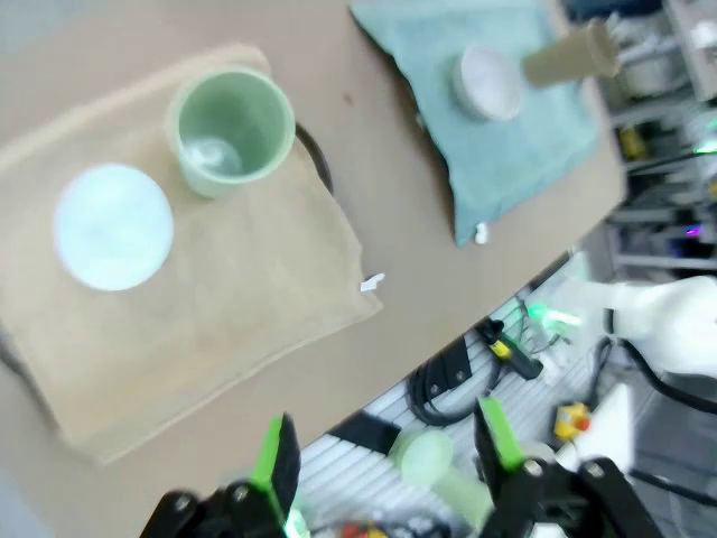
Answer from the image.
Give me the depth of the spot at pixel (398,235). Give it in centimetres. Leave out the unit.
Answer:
56.6
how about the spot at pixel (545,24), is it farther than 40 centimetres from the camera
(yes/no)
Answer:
yes
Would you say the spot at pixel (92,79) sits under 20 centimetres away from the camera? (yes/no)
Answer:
no
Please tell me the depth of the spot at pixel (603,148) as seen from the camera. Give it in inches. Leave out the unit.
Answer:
27.9
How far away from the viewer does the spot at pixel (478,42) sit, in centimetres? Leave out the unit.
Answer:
53.7
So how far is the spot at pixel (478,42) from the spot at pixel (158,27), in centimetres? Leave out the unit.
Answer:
45.8
